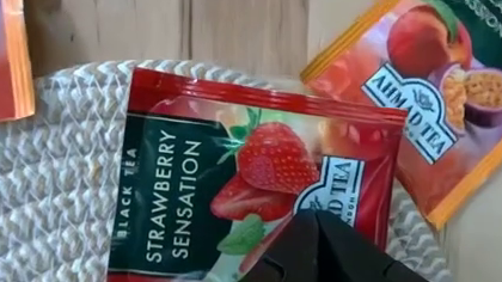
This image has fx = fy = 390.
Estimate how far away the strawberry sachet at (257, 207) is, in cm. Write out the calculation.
Actual span ≈ 6.9 cm
Opposite edges: (118, 186), (386, 227)
Span in pixels = √((386 - 118)² + (227 - 186)²) = 271 px
Distance from the camera = focal length × actual span / span in pixels = 390 × 6.9 / 271 = 9.9 cm
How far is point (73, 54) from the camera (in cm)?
10.1
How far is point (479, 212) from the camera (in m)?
0.11
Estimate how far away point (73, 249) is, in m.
0.10
